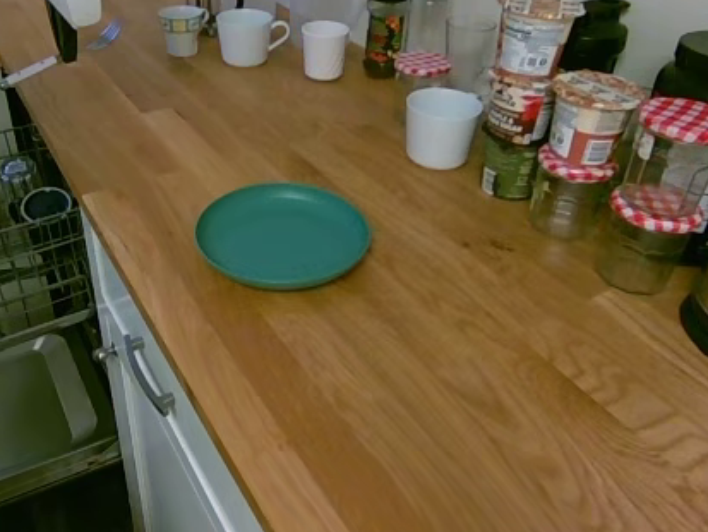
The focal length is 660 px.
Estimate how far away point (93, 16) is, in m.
0.811
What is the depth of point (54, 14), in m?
0.892
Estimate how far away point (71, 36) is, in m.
0.908
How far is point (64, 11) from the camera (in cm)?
82.0
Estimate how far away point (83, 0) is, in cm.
79.3
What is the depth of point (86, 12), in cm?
80.3
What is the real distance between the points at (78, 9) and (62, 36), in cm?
11.6
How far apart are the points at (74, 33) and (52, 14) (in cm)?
3.7
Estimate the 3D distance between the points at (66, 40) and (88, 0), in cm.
12.8
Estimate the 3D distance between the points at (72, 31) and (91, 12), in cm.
10.8
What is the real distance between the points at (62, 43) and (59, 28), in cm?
2.3
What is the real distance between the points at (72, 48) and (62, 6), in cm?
11.2
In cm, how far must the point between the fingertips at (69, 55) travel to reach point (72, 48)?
2.0
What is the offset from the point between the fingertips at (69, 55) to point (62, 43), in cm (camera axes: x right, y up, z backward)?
0.0, 0.9, 3.4
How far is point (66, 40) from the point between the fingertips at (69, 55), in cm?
3.8
